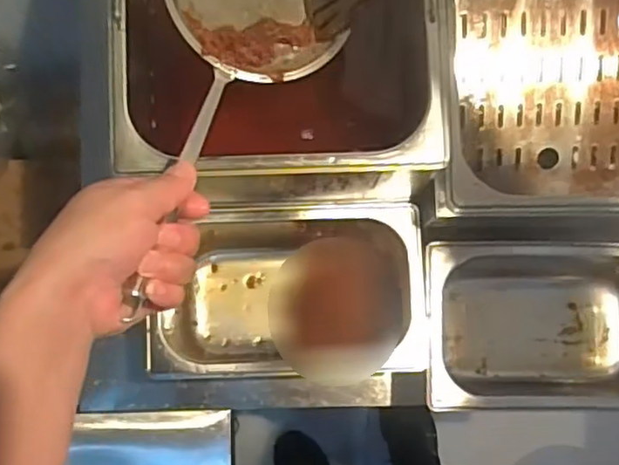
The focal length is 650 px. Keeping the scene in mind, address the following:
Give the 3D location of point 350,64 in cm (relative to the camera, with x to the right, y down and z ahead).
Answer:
(4.0, -16.3, 66.0)

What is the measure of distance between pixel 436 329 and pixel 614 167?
0.909ft

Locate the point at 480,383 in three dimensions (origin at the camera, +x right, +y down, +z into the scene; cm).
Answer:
(18.9, 16.7, 71.4)

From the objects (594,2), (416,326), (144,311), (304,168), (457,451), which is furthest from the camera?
(457,451)

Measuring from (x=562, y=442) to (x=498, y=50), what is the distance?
1.119 metres

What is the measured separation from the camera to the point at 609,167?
28.38 inches

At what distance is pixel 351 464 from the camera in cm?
145.0

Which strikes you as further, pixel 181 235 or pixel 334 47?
pixel 334 47

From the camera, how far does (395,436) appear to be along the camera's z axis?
1.424 m

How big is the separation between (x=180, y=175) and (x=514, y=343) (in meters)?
0.450

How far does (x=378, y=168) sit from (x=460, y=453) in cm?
105.4

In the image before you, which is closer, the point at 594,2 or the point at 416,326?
the point at 416,326

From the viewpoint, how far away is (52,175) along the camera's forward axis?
1.123m

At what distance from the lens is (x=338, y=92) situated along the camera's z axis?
67.4 centimetres

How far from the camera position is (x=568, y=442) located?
151.8cm

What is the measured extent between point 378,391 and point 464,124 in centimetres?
29.6

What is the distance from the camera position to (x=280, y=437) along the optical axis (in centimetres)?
143.7

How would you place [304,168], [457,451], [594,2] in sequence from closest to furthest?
[304,168] → [594,2] → [457,451]

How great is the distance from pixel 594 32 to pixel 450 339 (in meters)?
0.348

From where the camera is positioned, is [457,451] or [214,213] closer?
[214,213]

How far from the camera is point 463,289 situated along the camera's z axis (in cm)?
71.8

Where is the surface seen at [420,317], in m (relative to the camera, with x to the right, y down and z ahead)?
(0.107, 0.083, 0.628)

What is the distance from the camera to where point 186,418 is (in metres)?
0.698
